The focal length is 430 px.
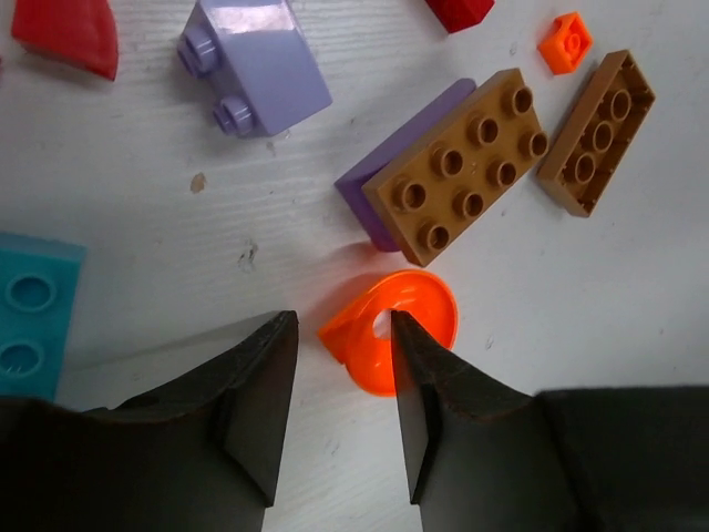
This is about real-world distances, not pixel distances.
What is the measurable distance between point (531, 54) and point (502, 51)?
1.5 centimetres

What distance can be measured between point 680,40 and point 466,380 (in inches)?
9.11

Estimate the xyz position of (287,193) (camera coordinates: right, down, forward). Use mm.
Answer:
(-23, -26, 141)

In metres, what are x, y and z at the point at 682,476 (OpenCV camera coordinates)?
(0.023, 0.014, 0.030)

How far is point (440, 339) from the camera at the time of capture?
0.164 meters

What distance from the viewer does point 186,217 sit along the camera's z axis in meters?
0.129

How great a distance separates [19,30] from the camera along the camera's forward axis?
0.299 ft

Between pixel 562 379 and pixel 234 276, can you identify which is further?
pixel 562 379

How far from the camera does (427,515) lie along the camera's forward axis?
79mm

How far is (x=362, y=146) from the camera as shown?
149 millimetres

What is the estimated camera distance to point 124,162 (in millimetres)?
118

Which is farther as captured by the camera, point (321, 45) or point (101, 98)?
point (321, 45)

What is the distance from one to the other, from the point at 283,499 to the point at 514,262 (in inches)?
5.52

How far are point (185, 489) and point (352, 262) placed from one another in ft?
0.349

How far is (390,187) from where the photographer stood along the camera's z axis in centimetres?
12.5

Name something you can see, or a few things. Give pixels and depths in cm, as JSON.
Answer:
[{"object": "wide brown plate", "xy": [465, 166], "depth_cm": 13.6}, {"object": "teal brick", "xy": [28, 311], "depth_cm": 9.9}, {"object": "purple plate", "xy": [399, 147], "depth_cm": 13.8}, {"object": "narrow brown plate", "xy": [597, 132], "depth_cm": 19.1}, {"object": "lilac brick", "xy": [257, 69], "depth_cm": 9.9}, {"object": "orange square", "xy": [565, 41], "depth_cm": 17.0}]

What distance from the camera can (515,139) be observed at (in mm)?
142

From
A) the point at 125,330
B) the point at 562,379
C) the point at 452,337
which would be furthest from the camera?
the point at 562,379
